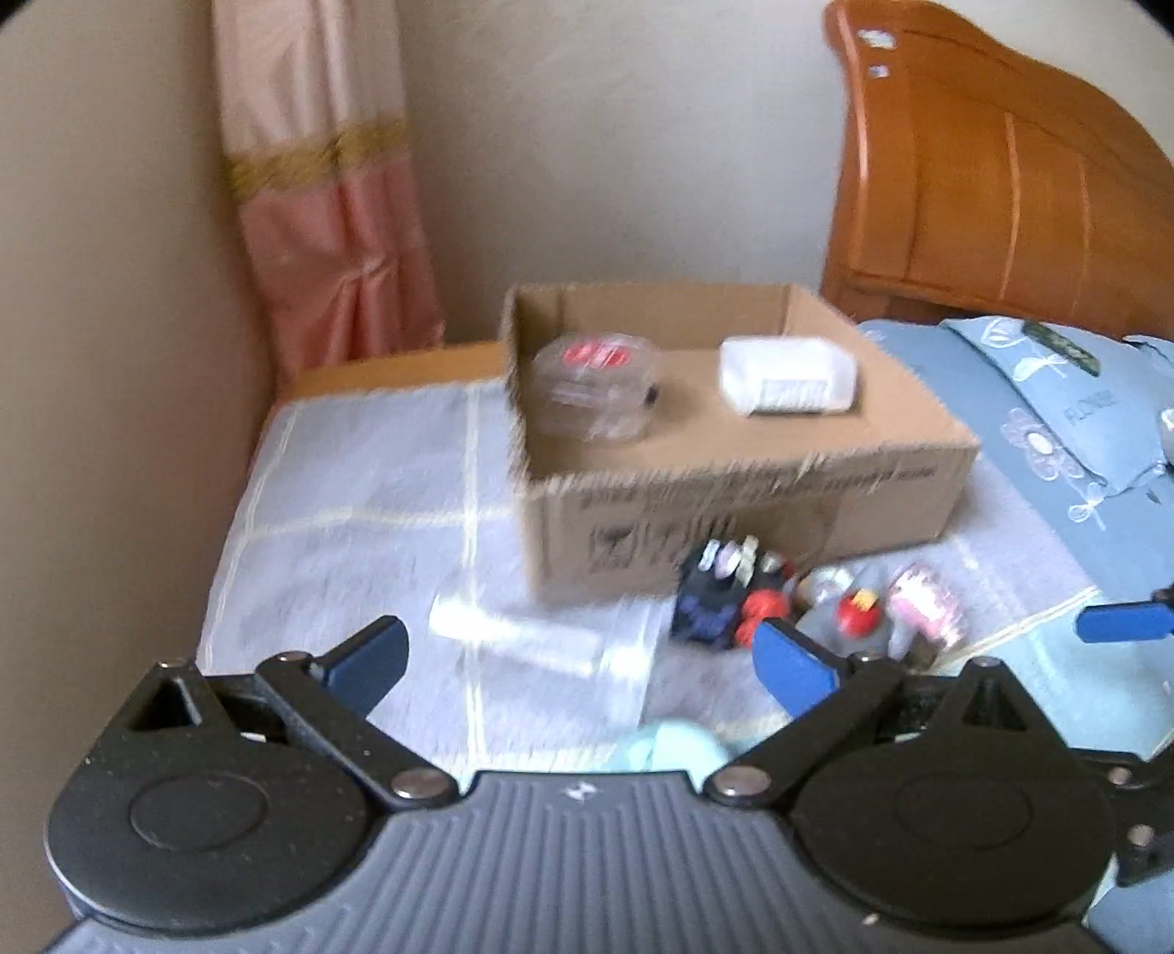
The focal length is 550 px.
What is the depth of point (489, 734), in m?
0.211
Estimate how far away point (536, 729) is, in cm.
21.3
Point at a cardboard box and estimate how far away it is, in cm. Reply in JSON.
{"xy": [870, 478], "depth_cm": 23.8}
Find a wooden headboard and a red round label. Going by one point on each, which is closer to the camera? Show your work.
Wooden headboard: pixel (996, 187), depth: about 64.7 cm
Red round label: pixel (593, 352), depth: about 33.5 cm
Comparison: 33.5 < 64.7
Closer: red round label
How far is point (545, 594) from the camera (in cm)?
24.9
